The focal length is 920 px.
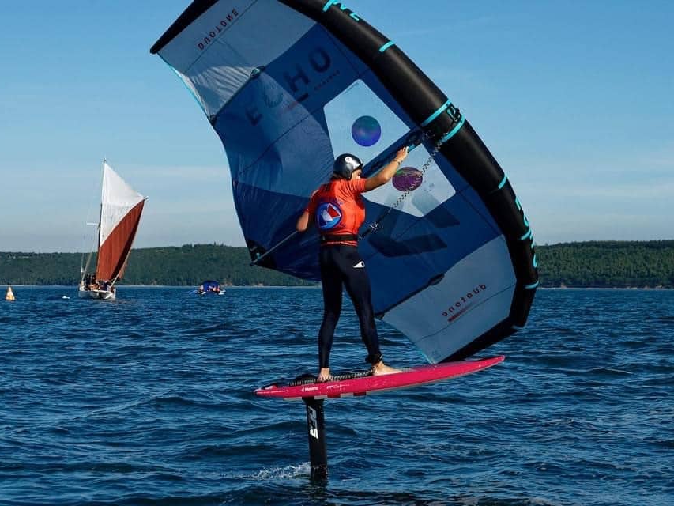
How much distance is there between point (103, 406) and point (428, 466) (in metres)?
7.19

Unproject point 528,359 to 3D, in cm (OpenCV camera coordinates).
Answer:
(538, 299, 2579)

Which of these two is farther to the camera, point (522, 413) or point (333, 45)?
point (522, 413)

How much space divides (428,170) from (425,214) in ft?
2.25

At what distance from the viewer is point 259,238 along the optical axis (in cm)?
1163

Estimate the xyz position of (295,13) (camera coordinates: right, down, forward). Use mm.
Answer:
(-445, -2551, 9770)

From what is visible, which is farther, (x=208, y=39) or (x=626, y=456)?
(x=626, y=456)

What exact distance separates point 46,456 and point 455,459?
18.2 feet

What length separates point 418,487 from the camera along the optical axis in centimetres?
1099

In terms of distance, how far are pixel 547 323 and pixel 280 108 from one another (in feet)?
129

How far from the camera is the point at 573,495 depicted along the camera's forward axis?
35.0ft

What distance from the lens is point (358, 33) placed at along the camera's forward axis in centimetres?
944

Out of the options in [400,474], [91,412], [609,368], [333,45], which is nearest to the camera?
[333,45]

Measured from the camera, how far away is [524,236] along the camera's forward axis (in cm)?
1019

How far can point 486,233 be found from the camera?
10.6 meters

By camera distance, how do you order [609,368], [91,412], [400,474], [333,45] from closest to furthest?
1. [333,45]
2. [400,474]
3. [91,412]
4. [609,368]

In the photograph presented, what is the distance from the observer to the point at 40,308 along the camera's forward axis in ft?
233

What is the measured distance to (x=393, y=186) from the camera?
35.3 feet

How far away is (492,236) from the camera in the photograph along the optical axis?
10545 millimetres

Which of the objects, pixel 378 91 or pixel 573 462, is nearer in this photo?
pixel 378 91

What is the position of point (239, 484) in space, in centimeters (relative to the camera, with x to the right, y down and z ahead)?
(-119, 281, 1118)

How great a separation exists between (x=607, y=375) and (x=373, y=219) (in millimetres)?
12535

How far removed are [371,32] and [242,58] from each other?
1.76 m
